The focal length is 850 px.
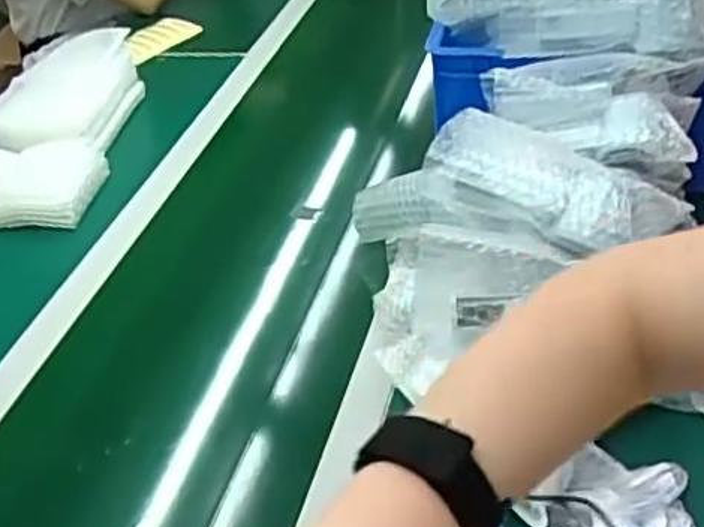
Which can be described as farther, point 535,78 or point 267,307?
point 267,307

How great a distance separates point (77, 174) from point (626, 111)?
644mm

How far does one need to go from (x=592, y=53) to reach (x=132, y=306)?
0.996 m

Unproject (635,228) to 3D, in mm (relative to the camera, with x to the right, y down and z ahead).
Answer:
(229, -28, 695)

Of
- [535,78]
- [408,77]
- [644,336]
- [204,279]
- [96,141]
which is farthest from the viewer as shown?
[408,77]

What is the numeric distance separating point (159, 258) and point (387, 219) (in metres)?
0.795

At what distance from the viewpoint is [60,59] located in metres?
1.184

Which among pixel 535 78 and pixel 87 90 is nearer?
pixel 535 78

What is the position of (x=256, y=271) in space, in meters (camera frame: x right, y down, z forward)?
(-0.193, 0.017, 1.731)

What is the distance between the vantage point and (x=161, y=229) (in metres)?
1.531

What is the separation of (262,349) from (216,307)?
21.2 cm

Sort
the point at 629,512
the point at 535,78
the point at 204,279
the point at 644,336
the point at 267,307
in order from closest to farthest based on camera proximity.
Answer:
1. the point at 644,336
2. the point at 629,512
3. the point at 535,78
4. the point at 267,307
5. the point at 204,279

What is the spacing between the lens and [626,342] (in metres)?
0.347

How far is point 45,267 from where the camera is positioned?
105.6cm

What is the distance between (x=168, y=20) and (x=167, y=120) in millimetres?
290

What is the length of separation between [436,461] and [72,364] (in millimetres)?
1277

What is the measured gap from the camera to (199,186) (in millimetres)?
1551

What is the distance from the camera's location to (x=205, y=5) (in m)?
1.541

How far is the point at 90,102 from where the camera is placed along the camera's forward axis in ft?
4.048

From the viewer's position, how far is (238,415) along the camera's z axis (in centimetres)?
145.2

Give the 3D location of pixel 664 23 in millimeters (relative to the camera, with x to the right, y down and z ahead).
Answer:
(287, -221, 801)

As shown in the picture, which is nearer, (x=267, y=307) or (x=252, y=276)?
(x=267, y=307)

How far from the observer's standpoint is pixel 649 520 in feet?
2.011
